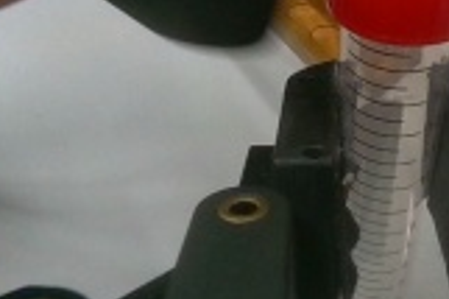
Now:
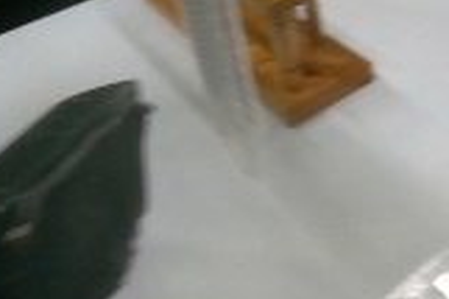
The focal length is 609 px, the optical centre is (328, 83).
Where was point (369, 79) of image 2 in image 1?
hidden
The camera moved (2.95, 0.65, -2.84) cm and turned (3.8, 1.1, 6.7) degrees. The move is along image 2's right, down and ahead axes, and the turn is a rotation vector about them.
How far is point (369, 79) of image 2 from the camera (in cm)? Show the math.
Same point in image 1: hidden, so can't triangulate
Depth ≈ 39.1 cm
